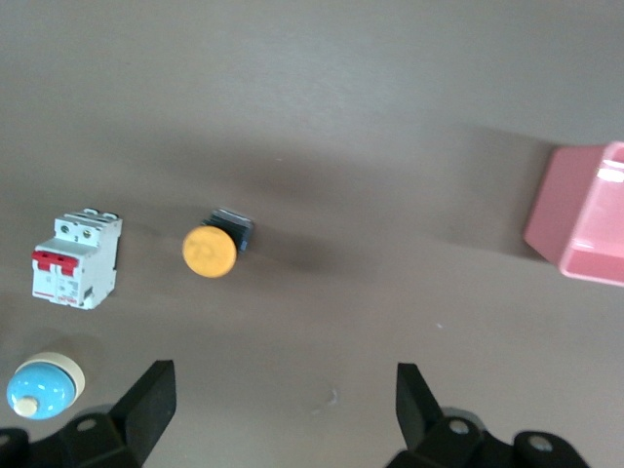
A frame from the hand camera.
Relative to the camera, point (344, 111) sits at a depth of 13 inches.
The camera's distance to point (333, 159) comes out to 13 inches.
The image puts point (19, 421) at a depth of 16 inches.
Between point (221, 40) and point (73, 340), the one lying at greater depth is point (73, 340).
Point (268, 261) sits 14 inches from the camera.
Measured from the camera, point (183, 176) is 13 inches away.
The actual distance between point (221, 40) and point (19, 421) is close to 18 inches.
